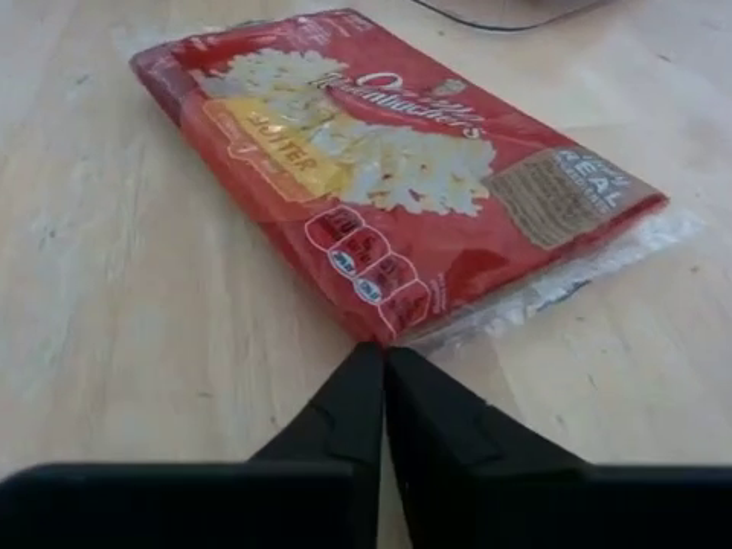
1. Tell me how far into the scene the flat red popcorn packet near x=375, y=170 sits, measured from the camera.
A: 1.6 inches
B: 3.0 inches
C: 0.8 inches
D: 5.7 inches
D: 5.7 inches
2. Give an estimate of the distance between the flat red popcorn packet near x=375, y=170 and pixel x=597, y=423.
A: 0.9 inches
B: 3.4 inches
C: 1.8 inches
B: 3.4 inches
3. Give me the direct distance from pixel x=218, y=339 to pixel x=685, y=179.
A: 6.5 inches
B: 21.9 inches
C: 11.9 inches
A: 6.5 inches
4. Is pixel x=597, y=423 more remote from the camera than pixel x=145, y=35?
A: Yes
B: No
B: No
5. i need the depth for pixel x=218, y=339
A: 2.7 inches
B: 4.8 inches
B: 4.8 inches
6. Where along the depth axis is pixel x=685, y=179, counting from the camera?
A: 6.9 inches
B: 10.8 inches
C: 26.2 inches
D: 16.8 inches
A: 6.9 inches
